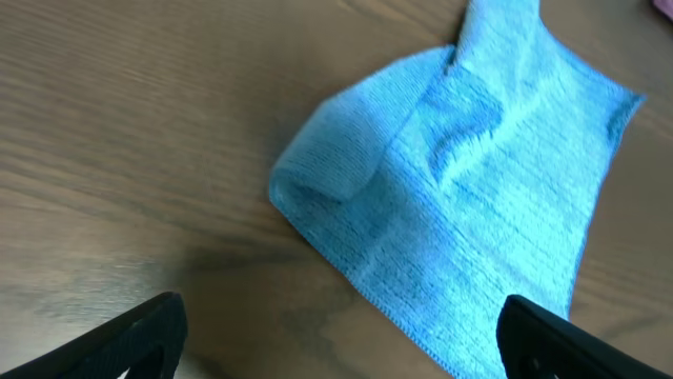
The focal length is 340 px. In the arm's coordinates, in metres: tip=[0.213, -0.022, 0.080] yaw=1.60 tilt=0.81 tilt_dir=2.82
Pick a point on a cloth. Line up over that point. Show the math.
Cloth: at (440, 170)
Going straight down, the gripper lands at: (275, 302)
Offset right in the image ≈ 0.101 m
Offset up in the image ≈ 0.084 m
Image right, in the arm's axes = (cos(yaw), sin(yaw)) = (cos(1.60), sin(1.60)) = (-0.029, 1.000)
Image up, in the arm's axes = (-sin(yaw), cos(yaw)) = (-1.000, -0.029)
Move = offset right × image right + offset up × image up = 0.101 × (-0.029, 1.000) + 0.084 × (-1.000, -0.029) = (-0.087, 0.099) m
New position = tip + move = (0.213, -0.022) + (-0.087, 0.099) = (0.126, 0.077) m
Distance to move = √((-0.087)² + 0.099²) = 0.132 m
Lined up before moving (within 0.02 m)? 0.132 ≥ 0.02, so no
